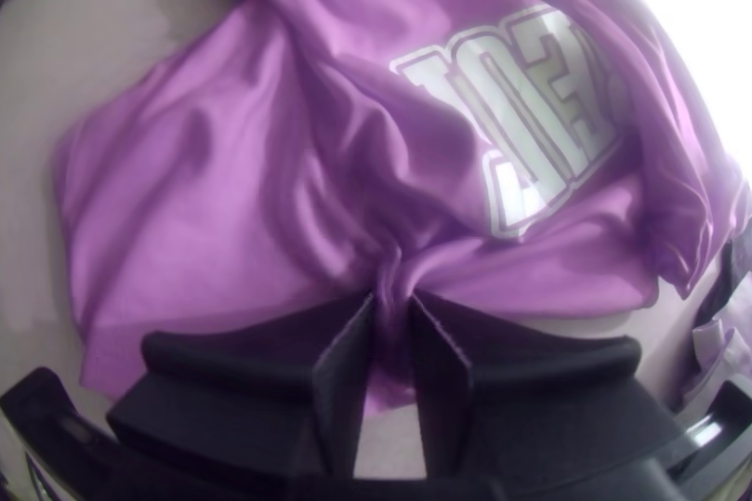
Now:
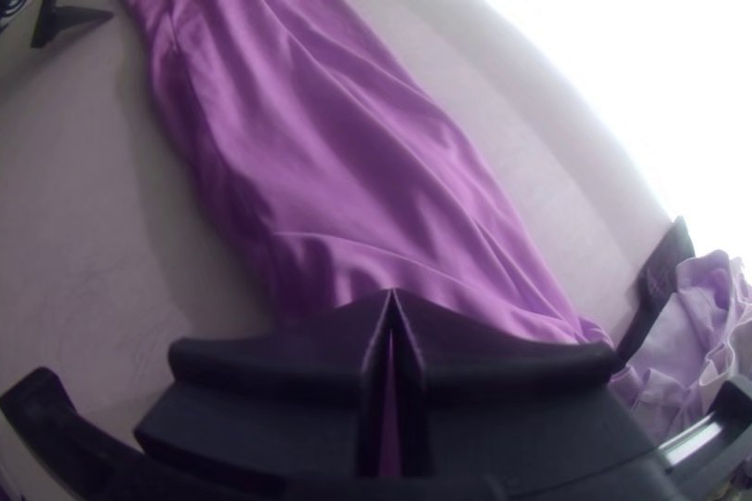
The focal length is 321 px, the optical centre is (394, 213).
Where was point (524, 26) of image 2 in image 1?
out of view
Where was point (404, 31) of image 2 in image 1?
out of view
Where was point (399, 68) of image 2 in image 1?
out of view
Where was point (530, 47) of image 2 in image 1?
out of view
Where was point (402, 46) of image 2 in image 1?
out of view
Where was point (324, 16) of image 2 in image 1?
out of view
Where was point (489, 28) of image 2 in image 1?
out of view
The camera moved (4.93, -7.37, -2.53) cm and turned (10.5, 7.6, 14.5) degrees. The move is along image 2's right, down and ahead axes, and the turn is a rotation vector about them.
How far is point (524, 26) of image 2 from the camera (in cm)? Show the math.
Match in image 1: out of view, so can't triangulate
Depth by eye ≈ 32.0 cm
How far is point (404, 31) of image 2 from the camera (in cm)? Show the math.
Match in image 1: out of view, so can't triangulate
Depth by eye ≈ 25.4 cm
